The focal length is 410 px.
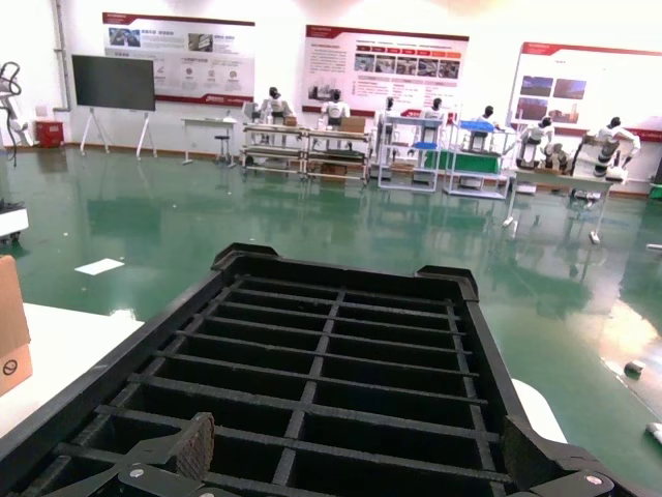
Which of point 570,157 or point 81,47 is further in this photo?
point 81,47

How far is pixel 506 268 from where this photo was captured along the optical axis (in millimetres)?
3466

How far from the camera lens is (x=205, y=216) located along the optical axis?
4.21 m

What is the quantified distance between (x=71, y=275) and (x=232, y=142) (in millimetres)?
5066

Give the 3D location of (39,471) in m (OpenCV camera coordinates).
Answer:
(-0.183, 0.138, 0.251)

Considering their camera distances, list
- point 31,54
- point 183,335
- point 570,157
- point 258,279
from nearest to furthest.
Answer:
1. point 183,335
2. point 258,279
3. point 570,157
4. point 31,54

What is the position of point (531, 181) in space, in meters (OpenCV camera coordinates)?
(2.257, -0.793, 4.597)

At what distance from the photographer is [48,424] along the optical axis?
0.842 feet

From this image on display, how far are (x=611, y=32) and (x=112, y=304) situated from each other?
7.49 m

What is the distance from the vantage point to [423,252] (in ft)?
12.21

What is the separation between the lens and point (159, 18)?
6.69m

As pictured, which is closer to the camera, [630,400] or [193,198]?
[630,400]

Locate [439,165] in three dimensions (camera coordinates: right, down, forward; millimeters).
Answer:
(1629, -1324, 6234)

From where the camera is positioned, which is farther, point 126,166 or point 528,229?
point 126,166

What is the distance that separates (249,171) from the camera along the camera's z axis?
6.83 m

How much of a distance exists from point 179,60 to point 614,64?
692.7 cm

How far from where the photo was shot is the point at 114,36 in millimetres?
6792

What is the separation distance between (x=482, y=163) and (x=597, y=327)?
13.062 ft

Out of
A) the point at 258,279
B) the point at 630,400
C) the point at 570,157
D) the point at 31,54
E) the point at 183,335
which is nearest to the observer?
the point at 183,335

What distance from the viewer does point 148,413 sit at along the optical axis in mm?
304

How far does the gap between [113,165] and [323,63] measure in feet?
12.80

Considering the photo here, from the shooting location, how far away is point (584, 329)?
244.3 cm

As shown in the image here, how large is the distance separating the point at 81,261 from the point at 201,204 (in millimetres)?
2037
